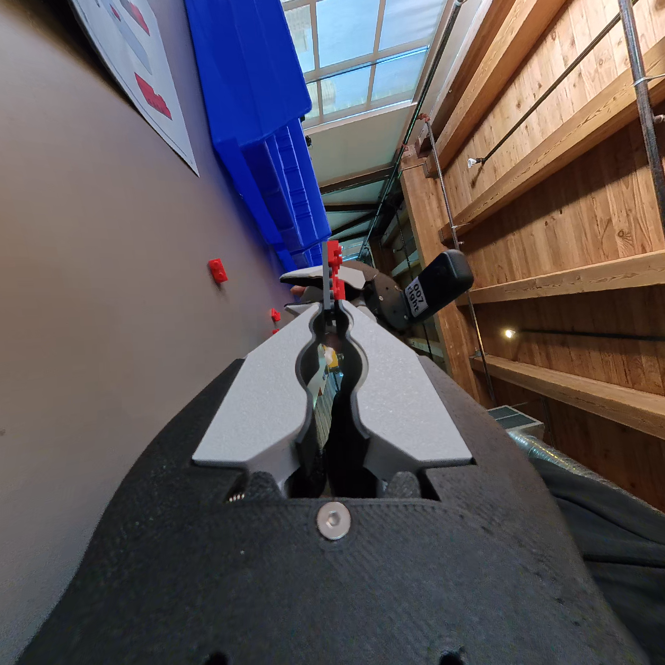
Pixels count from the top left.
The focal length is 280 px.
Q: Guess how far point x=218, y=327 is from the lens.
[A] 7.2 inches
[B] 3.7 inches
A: [A] 7.2 inches
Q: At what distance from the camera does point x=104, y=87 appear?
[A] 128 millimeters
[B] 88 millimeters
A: [A] 128 millimeters
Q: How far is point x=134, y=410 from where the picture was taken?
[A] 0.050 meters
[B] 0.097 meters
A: [B] 0.097 meters
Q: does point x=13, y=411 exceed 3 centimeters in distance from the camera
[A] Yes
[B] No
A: [A] Yes
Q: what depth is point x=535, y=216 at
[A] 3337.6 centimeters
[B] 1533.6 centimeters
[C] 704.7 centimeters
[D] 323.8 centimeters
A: [D] 323.8 centimeters
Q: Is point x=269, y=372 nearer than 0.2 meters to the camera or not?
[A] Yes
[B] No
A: [A] Yes
